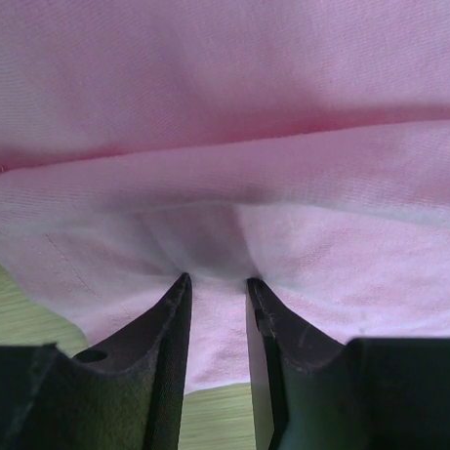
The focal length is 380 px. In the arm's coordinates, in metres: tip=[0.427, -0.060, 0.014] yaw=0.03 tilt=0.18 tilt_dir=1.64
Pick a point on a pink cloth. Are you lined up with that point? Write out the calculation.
Pink cloth: pixel (340, 150)
Going straight down, the gripper lands at: (220, 282)
Gap right in the image ≈ 0.034 m
Gap up in the image ≈ 0.059 m
Image right, in the arm's axes = (cos(yaw), sin(yaw)) = (cos(0.03), sin(0.03)) = (1.000, 0.030)
Image up, in the arm's axes = (-sin(yaw), cos(yaw)) = (-0.030, 1.000)
Move = gap right × image right + gap up × image up = 0.034 × (1.000, 0.030) + 0.059 × (-0.030, 1.000) = (0.032, 0.060) m
Goal = tip + move = (0.427, -0.060) + (0.032, 0.060) = (0.459, 0.000) m
Length of the move = √(0.032² + 0.060²) = 0.068 m
Lined up (within 0.02 m)? 0.068 ≥ 0.02, so no
